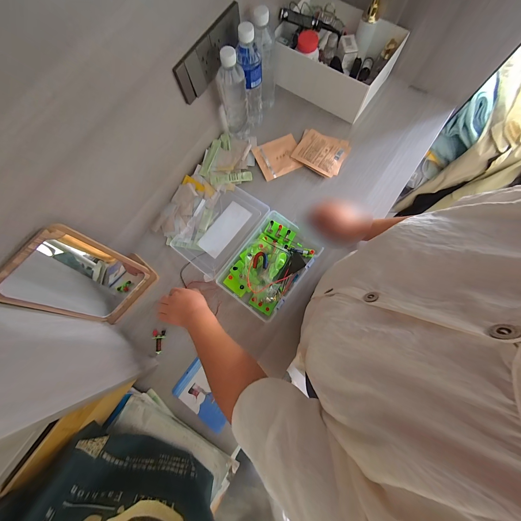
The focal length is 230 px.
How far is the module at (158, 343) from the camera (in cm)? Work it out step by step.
Opposite edges: (157, 329), (157, 355)
Real size ≈ 6.0 cm
Size in pixels = 355 - 329 = 26 px
Depth = focal length * real size / size in pixels = 230 * 6.0 / 26 = 53.1 cm
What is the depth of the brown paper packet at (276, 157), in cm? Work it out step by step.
Opposite edges: (255, 161), (296, 143)
Real size ≈ 12.5 cm
Size in pixels = sqrt((296 - 255)^2 + (161 - 143)^2) = 45 px
Depth = focal length * real size / size in pixels = 230 * 12.5 / 45 = 63.9 cm
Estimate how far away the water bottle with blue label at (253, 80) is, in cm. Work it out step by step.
Opposite edges: (242, 22), (261, 122)
Real size ≈ 24.8 cm
Size in pixels = sqrt((261 - 242)^2 + (122 - 22)^2) = 102 px
Depth = focal length * real size / size in pixels = 230 * 24.8 / 102 = 55.9 cm
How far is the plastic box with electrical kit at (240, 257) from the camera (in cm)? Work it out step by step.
Opposite edges: (187, 224), (286, 298)
Real size ≈ 30.4 cm
Size in pixels = sqrt((286 - 187)^2 + (298 - 224)^2) = 124 px
Depth = focal length * real size / size in pixels = 230 * 30.4 / 124 = 56.4 cm
